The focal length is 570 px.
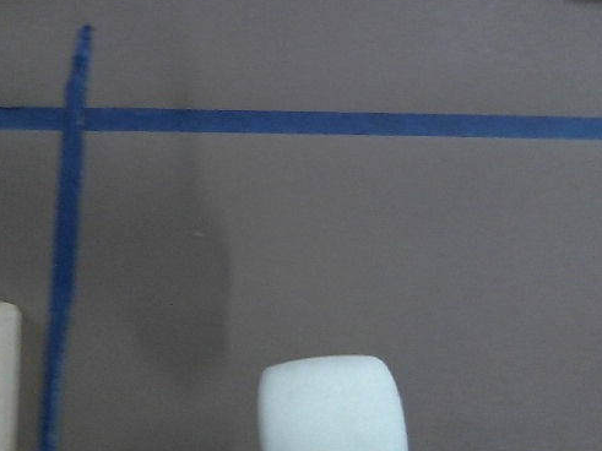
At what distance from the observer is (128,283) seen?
232 mm

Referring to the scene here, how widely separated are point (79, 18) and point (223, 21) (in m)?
0.060

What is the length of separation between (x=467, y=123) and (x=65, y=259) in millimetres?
178

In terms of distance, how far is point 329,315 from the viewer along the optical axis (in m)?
0.237

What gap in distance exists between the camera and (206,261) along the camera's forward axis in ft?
0.769

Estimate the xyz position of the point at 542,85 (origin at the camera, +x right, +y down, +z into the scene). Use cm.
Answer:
(10.6, -6.2, 25.0)

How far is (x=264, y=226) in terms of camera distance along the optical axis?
23.7cm

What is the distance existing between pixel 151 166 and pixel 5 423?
115 millimetres

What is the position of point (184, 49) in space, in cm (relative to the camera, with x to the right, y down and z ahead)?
(-4.9, -7.4, 23.8)

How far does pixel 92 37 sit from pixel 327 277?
14.1cm

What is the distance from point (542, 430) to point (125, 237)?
191 millimetres

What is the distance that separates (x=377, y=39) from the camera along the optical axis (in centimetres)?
24.5

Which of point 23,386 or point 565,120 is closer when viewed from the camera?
point 23,386

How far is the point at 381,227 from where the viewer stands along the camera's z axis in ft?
0.791

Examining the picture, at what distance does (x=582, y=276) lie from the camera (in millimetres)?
247

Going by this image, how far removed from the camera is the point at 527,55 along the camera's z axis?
251 mm

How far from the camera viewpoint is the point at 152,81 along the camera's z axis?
236 mm

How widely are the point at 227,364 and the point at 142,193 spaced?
7.8cm

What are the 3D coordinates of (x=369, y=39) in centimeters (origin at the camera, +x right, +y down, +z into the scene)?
(3.0, -8.0, 24.5)
